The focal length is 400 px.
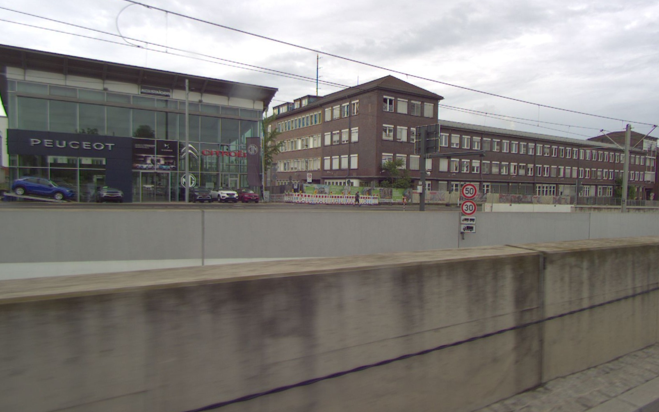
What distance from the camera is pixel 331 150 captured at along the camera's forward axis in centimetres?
6452

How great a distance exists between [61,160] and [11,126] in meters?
4.41

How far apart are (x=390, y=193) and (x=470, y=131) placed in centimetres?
2391

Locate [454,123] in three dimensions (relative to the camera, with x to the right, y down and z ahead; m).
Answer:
(19.92, -12.64, 64.93)

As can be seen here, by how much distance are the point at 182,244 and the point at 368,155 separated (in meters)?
47.8

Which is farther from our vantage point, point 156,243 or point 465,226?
point 465,226

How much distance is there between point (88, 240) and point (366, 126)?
50.3 meters

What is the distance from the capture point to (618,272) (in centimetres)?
376

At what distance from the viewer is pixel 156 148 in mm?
39519

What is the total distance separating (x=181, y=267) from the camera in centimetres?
1070

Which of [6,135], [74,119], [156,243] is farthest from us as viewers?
[74,119]

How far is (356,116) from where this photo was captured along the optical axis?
194 ft

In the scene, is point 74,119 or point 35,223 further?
point 74,119

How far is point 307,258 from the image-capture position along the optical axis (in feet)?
42.1

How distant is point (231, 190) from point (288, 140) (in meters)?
40.0

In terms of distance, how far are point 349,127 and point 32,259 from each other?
54206 mm

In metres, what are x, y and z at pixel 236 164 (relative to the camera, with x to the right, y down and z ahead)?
(-10.40, -4.47, 44.44)

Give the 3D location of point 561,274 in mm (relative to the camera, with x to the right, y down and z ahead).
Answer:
(1806, 508, 3222)

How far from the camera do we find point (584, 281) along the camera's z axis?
3435mm

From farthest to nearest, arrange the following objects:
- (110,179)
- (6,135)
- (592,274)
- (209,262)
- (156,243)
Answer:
(110,179)
(6,135)
(209,262)
(156,243)
(592,274)

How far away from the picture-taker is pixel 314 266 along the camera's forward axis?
13.0 meters

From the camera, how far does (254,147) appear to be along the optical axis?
41039mm

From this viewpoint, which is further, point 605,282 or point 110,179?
point 110,179
